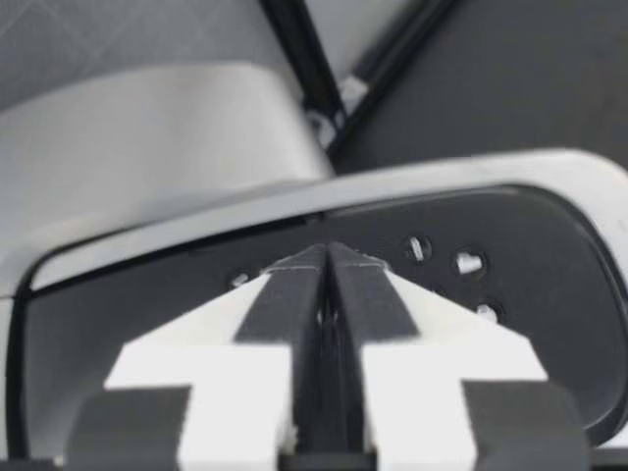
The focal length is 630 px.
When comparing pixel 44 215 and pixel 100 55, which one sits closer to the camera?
pixel 44 215

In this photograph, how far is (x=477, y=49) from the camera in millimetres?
494

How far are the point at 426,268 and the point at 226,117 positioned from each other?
3.31 inches

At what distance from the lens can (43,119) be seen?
0.210 metres

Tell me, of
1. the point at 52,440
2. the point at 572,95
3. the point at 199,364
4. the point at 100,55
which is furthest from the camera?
the point at 572,95

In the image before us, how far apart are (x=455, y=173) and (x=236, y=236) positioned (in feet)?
0.215

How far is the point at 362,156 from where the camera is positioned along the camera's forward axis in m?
0.497

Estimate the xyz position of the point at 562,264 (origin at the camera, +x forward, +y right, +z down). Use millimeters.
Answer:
(171, 63, 9)

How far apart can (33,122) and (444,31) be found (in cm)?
37.1

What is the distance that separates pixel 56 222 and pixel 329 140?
0.973 feet

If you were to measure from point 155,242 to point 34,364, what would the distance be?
0.047 metres

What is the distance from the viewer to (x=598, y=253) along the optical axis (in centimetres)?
17.2

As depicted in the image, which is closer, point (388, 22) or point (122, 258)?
point (122, 258)

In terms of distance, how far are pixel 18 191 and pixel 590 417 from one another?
180mm

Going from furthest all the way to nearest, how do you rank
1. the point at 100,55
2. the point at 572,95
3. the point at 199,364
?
the point at 572,95 → the point at 100,55 → the point at 199,364

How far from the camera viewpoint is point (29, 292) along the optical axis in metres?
0.184

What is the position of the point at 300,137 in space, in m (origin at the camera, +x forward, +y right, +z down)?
(0.213, -0.011, -0.032)

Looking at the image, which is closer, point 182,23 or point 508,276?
point 508,276

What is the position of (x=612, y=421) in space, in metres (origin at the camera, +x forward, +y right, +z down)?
(0.160, 0.071, 0.048)

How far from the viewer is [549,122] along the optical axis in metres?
0.471

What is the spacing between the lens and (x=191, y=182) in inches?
7.60

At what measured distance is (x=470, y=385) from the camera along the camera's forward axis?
0.061m

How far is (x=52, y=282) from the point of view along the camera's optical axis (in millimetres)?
183
